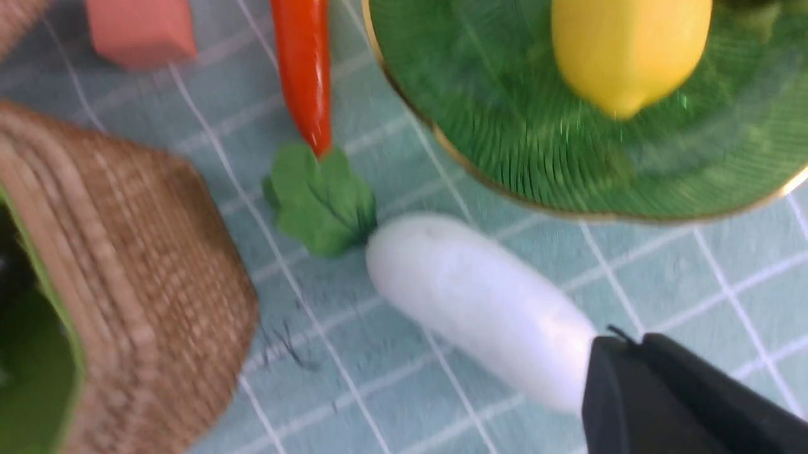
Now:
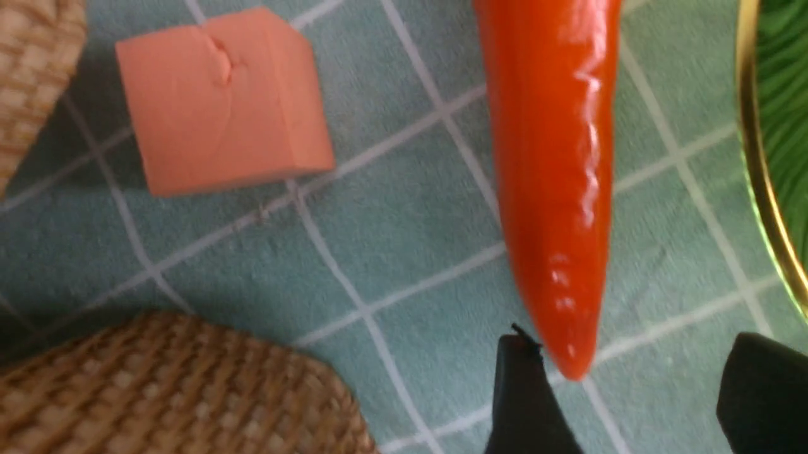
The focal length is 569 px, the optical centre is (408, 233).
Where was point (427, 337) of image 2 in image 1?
[246, 149]
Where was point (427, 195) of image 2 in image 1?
[248, 72]
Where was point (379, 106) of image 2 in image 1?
[223, 24]
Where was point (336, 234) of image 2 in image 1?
[197, 93]
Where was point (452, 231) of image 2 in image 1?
[260, 91]
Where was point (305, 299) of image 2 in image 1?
[177, 130]
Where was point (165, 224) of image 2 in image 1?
[97, 88]
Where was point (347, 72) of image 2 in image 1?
[206, 6]
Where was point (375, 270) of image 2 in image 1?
[218, 113]
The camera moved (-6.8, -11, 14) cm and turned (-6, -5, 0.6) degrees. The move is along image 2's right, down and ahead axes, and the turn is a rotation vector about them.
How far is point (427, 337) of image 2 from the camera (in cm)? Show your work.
Match in image 1: (246, 149)
Lens distortion: small
Without the rotation = (246, 149) rotated by (6, 5, -0.6) degrees = (295, 91)
Disparity in y = 91 - 337 = -246 px
Pixels from centre = 91 - 233 = -142 px
Depth = (focal length * move down - pixels from centre * move ahead) / disparity = (569 * (-11) - (-142) * 14) / (-246) = (-6259 - (-1988)) / (-246) = -4271 / (-246) = 17.4 cm
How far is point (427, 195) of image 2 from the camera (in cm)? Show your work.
Match in image 1: (248, 72)
Lens distortion: small
Without the rotation = (248, 72) rotated by (6, 5, -0.6) degrees = (294, 11)
Disparity in y = 11 - 195 = -184 px
Pixels from centre = 11 - 233 = -222 px
Depth = (focal length * move down - pixels from centre * move ahead) / disparity = (569 * (-11) - (-222) * 14) / (-184) = (-6259 - (-3108)) / (-184) = -3151 / (-184) = 17.1 cm
